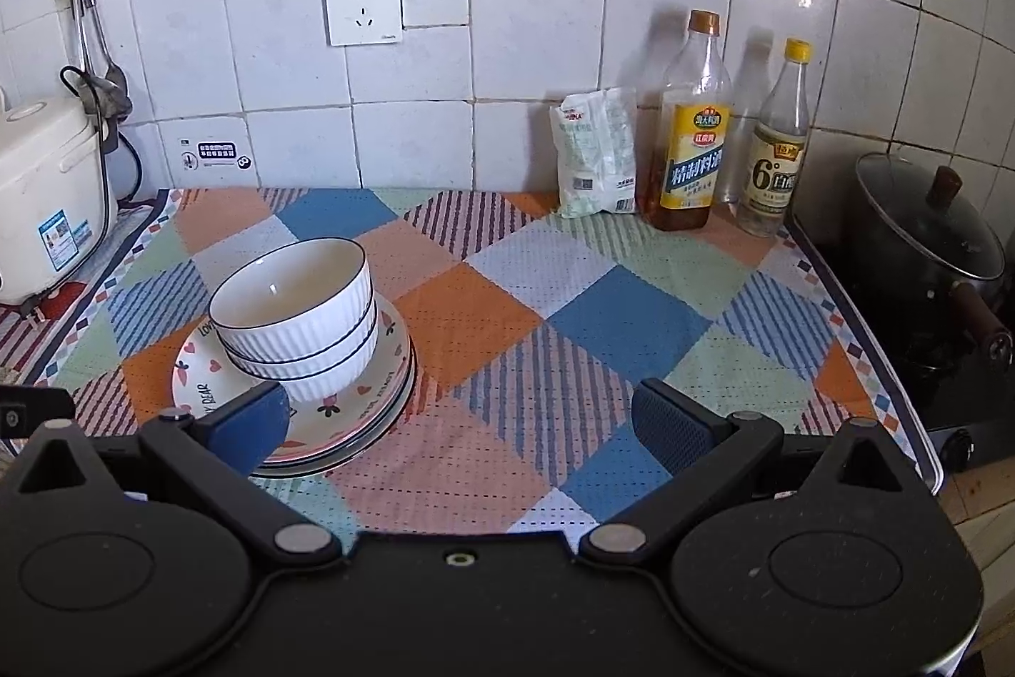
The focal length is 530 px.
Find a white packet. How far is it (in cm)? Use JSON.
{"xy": [592, 125], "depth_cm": 59.4}
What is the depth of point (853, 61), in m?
0.519
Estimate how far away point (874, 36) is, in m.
0.491
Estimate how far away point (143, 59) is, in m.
0.609
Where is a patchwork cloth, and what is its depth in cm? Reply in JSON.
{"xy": [536, 319], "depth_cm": 50.4}
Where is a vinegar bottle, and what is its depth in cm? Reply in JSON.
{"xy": [695, 90], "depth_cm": 53.1}
